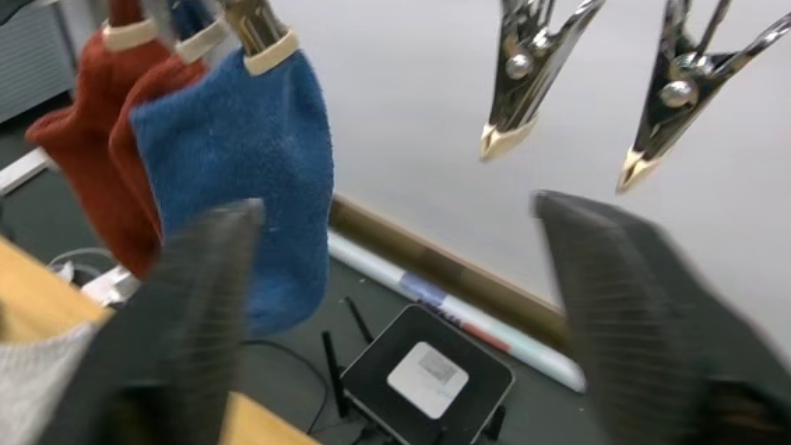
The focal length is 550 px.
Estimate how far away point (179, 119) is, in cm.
25.2
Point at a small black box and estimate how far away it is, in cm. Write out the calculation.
Pixel: (425, 375)
Edge pixels: (377, 338), (482, 431)
Size in pixels = √((482 − 377)² + (431 − 338)²) = 140 px
Real size ≈ 22.9 cm
Depth = focal length × real size ÷ size in pixels = 550 × 22.9 ÷ 140 = 90.0 cm
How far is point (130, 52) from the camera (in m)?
0.267
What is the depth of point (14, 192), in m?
1.273
